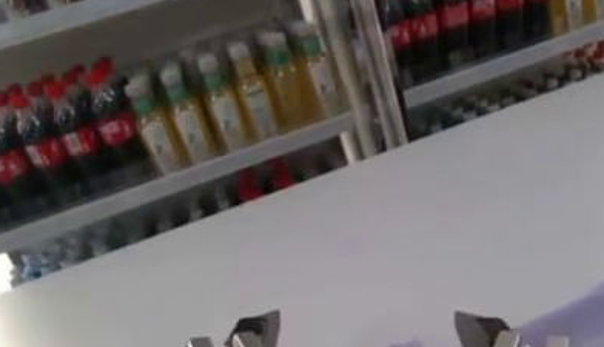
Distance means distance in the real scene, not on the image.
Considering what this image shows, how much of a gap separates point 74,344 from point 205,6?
1.084 m

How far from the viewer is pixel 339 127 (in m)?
1.092

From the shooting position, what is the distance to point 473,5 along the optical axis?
1117 millimetres

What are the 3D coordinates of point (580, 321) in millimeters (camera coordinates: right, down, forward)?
(146, 77, 253)

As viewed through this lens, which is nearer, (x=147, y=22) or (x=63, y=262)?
(x=63, y=262)

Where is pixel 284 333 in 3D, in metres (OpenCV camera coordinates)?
(-0.011, 0.105, 0.331)

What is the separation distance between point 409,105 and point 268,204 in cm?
66.1

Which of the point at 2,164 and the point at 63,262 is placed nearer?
the point at 2,164

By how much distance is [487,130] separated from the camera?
549mm

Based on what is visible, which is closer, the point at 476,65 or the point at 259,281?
the point at 259,281

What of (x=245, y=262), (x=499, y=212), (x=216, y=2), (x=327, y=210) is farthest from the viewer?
(x=216, y=2)

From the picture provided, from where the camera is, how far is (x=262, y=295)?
0.382 meters

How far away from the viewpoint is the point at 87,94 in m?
1.028

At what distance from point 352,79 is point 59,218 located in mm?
651

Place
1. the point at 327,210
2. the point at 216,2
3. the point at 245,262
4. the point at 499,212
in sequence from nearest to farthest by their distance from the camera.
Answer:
the point at 499,212, the point at 245,262, the point at 327,210, the point at 216,2

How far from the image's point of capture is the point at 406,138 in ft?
3.384

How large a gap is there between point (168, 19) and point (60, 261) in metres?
0.648

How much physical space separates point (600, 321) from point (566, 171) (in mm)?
194

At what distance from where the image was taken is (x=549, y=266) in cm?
30.9

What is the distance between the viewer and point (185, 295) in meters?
0.417

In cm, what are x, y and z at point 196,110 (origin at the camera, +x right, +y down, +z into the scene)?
(-21.3, -12.7, 106.3)

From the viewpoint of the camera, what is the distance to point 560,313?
0.860 feet

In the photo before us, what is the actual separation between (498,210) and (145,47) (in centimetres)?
117.5
